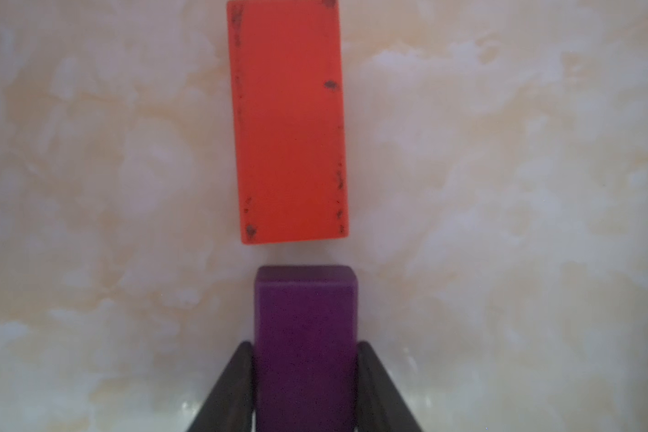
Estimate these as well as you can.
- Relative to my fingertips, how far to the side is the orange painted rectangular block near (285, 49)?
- Left by 5mm
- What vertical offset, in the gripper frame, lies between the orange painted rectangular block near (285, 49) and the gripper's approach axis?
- Up by 81mm
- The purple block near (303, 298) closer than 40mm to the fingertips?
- Yes
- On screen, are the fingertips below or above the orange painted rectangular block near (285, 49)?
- Below
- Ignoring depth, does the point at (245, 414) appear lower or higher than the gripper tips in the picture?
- Lower
